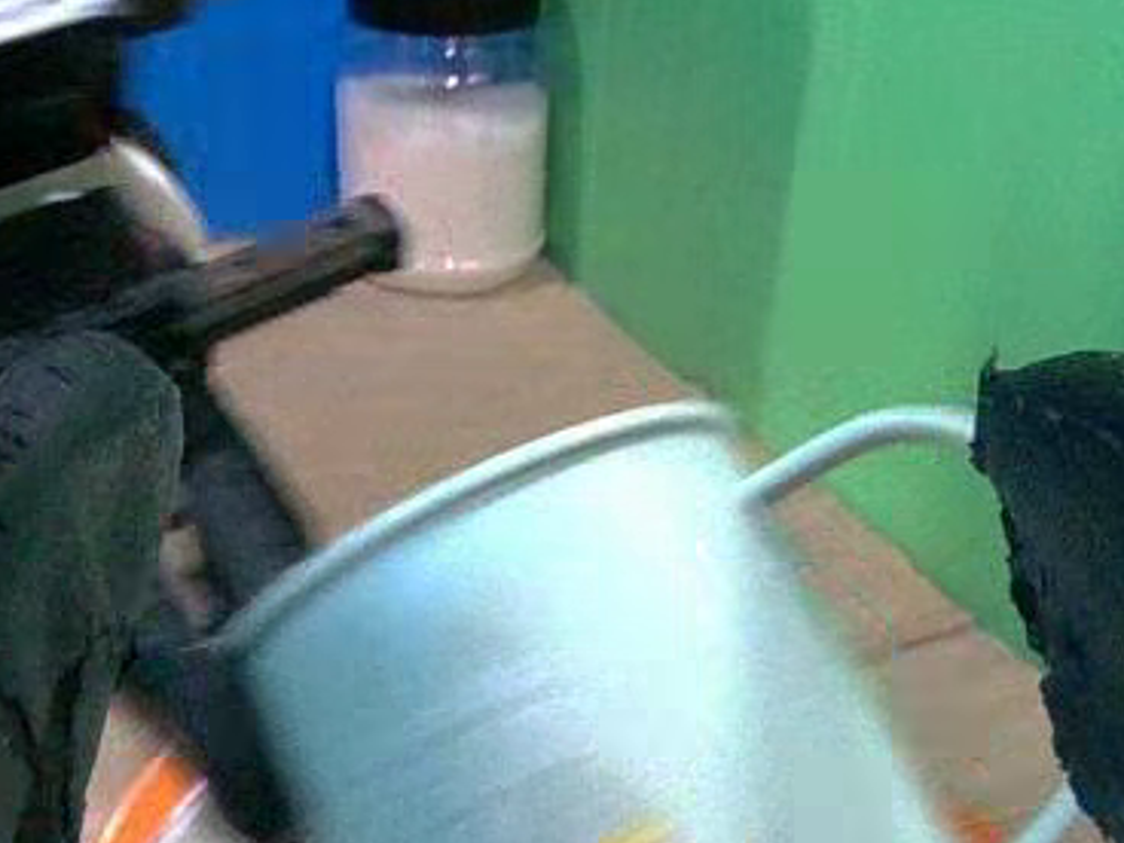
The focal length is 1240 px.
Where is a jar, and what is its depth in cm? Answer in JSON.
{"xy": [444, 102], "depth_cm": 59.9}
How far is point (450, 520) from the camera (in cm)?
16.3
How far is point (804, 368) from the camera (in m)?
0.47
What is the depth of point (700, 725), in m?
0.16
